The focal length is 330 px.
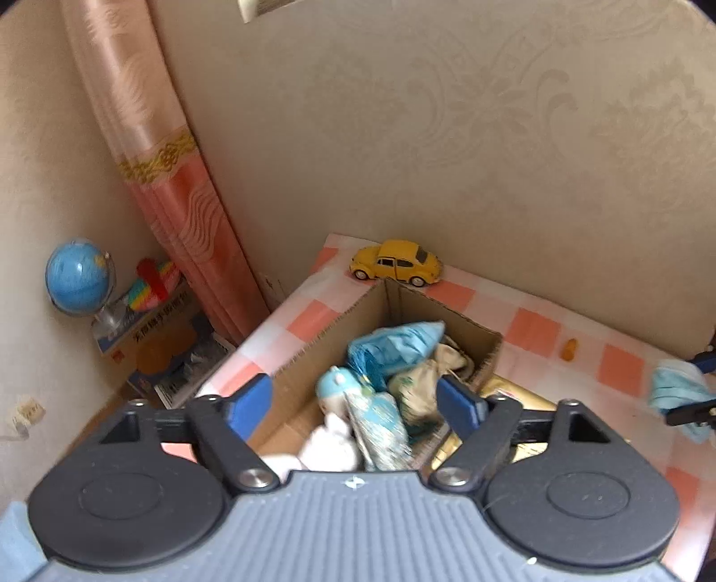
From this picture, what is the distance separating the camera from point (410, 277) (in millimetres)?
407

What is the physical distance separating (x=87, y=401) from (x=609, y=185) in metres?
1.424

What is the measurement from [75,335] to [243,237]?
2.202 feet

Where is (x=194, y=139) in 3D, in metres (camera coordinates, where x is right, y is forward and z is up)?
(-0.353, 0.616, 0.357)

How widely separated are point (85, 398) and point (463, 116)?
131.3 cm

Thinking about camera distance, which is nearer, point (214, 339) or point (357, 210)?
point (357, 210)

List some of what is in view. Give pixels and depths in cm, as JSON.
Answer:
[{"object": "blue-and-white floral pouch", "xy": [381, 425], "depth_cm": 24.4}, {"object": "cardboard box", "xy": [445, 313], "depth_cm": 29.3}]

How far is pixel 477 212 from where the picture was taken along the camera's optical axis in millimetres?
352

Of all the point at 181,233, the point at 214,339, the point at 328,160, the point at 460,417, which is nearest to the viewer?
the point at 460,417

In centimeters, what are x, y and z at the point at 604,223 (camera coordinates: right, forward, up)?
(24.6, 25.3, 7.6)

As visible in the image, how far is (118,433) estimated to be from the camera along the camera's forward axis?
7.3cm

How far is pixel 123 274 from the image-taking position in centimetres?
90.2

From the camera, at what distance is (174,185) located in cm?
59.2

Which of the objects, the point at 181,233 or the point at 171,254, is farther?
the point at 171,254

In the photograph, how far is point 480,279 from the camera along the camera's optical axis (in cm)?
40.0

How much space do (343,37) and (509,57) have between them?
0.607ft

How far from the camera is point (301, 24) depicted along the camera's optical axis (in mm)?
297

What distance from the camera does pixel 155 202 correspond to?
595mm
